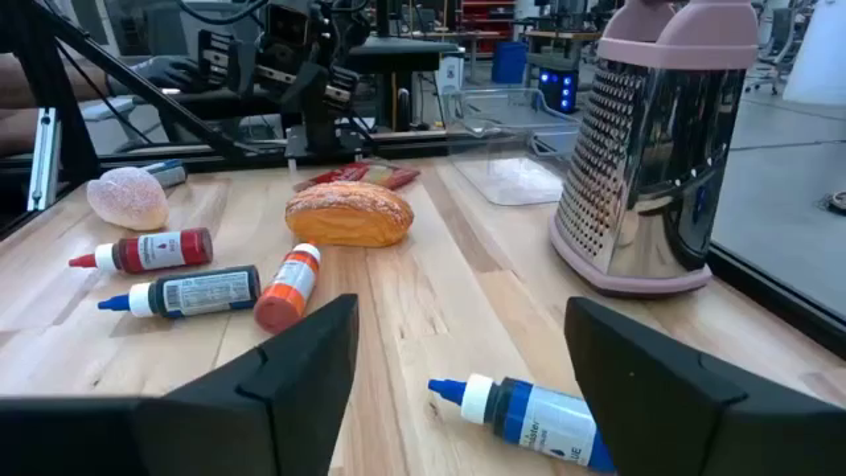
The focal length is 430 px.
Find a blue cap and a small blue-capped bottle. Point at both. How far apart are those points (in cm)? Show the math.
Blue cap: at (447, 388), depth ≈ 26.1 cm
Small blue-capped bottle: at (538, 418), depth ≈ 23.4 cm
Gap in the image plane ≈ 4.9 cm
Depth gap = 26.1 − 23.4 = 2.7 cm
Distance = √(gap in the image plane² + depth gap²) = √(4.9² + 2.7²) = 5.6 cm
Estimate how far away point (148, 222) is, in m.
0.483
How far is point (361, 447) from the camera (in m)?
0.251
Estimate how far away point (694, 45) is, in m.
0.288
